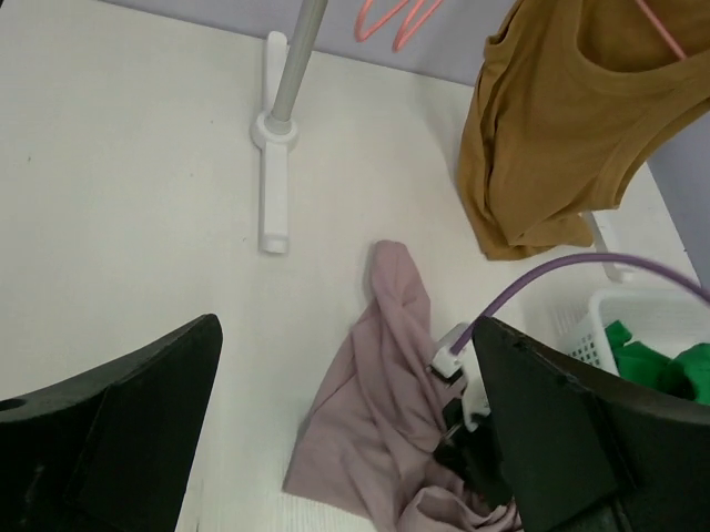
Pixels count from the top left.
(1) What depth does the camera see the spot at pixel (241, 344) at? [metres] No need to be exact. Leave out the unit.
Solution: 0.46
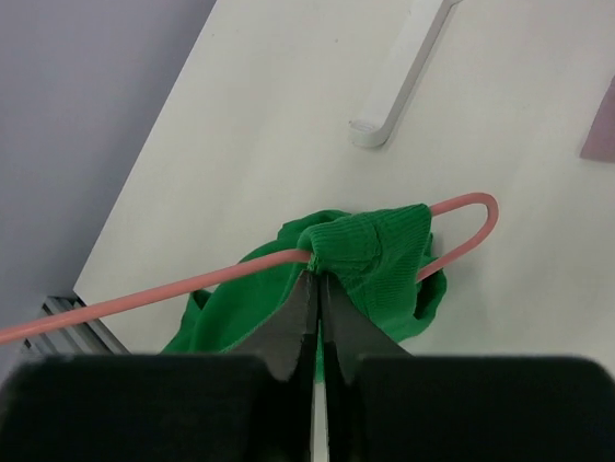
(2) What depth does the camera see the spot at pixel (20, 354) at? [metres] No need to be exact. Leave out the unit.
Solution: 0.65
